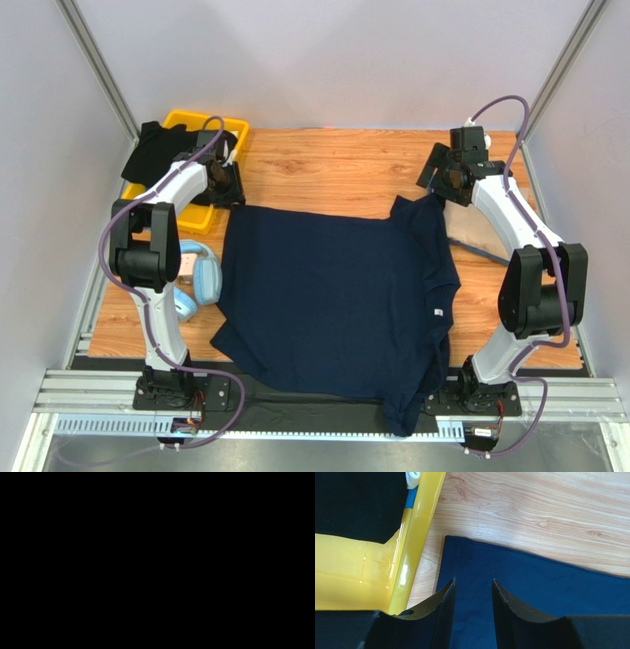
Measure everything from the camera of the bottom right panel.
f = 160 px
Q1. Judging from the image, how far is pixel (370, 496) from the navy t-shirt at (537, 590), in centimetres? Format: JSON
A1. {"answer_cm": 21.4}

Q2. Compute the depth of the navy t-shirt at (537, 590) in camera coordinates. Answer in centimetres. Format: JSON
A2. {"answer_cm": 22.4}

Q3. Pixel (393, 490) is less than 8 centimeters from camera, true? Format: JSON
A3. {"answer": false}

Q4. What is the distance between the camera and pixel (455, 625), in centimetres? Format: JSON
A4. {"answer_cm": 21.7}

Q5. Distance between pixel (455, 625) and pixel (493, 591) please
Answer in centimetres. Format: JSON
A5. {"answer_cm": 11.6}

Q6. Distance from camera to pixel (370, 496): does it exceed 20 centimeters? Format: JSON
A6. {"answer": false}

Q7. Quick check: how far is pixel (390, 522) from pixel (447, 605), in centimetres? Format: JSON
A7. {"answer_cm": 8.2}

